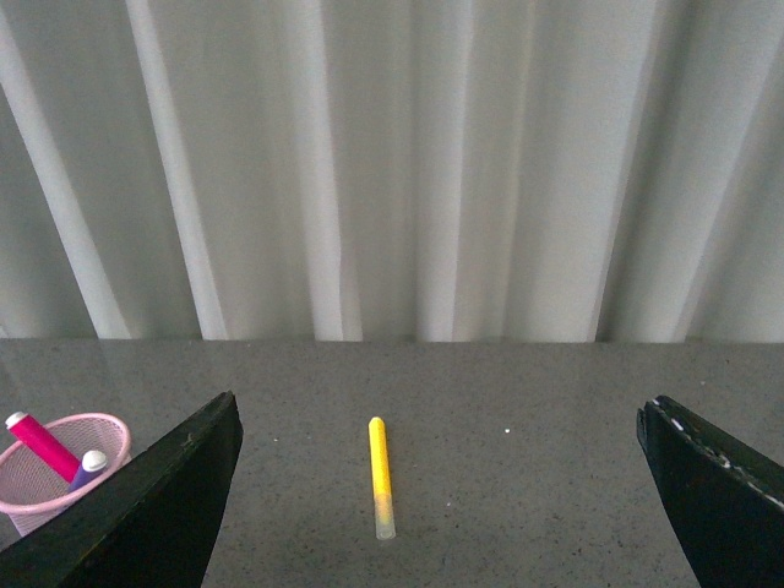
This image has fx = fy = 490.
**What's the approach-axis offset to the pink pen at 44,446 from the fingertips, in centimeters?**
18.5 centimeters

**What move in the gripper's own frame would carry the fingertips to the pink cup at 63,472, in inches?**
Left by 10.4 inches; down by 9.2 inches; forward by 7.1 inches

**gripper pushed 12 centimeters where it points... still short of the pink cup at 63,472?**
Yep

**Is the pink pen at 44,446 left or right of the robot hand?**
Left

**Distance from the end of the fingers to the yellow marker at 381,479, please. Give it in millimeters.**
359 millimeters

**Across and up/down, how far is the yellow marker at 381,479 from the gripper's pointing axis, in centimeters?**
Left by 1.8 centimeters; down by 28.5 centimeters

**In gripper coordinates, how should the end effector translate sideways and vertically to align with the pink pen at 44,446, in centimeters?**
Left by 27.3 centimeters; down by 21.1 centimeters

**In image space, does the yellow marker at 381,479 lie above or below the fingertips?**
Below

